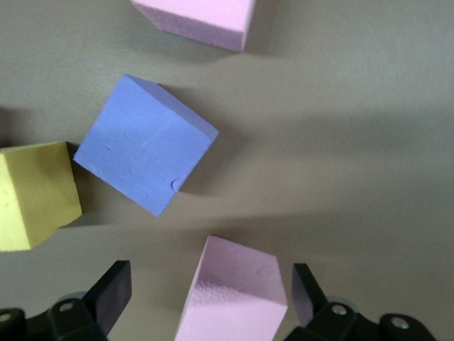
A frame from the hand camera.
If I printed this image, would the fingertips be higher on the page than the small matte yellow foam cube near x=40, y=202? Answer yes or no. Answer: No.
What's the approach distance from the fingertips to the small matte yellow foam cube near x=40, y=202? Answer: About 2.3 centimetres.
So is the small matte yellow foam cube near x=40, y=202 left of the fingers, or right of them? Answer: Left.
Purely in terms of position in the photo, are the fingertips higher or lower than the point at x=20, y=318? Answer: Higher.
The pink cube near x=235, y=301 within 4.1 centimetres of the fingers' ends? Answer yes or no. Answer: Yes.
